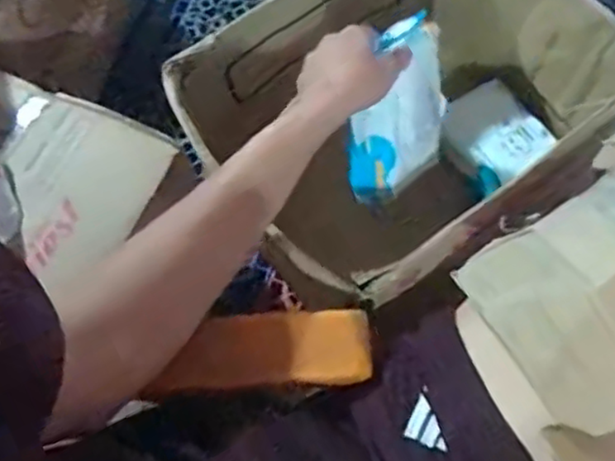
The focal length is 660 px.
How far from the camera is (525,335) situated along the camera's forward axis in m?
0.424

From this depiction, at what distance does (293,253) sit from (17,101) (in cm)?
45.2

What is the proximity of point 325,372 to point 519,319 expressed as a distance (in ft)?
0.455

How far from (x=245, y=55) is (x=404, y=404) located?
39.5 centimetres

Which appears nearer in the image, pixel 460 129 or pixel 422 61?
pixel 422 61

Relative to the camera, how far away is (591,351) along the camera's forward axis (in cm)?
43.1

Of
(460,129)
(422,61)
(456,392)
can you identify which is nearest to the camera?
(456,392)

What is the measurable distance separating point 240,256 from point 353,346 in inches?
4.08

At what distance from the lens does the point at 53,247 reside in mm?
727

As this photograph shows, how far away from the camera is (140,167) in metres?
0.757

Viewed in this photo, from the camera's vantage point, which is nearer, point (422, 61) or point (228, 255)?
point (228, 255)

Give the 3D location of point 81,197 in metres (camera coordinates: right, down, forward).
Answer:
(-0.250, -0.039, 0.738)

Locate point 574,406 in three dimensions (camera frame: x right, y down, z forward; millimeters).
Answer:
(175, 113, 444)

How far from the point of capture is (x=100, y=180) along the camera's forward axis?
0.748m

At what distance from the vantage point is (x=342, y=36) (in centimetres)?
54.6

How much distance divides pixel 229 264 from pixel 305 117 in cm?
11.9

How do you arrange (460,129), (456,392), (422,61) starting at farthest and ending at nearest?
1. (460,129)
2. (422,61)
3. (456,392)

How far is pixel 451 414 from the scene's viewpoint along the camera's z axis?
0.457 metres

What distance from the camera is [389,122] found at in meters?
0.603

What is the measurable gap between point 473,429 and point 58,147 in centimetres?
54.6

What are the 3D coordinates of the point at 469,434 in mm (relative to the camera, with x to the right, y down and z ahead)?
(108, 132, 451)

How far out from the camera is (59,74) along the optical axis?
97.1cm
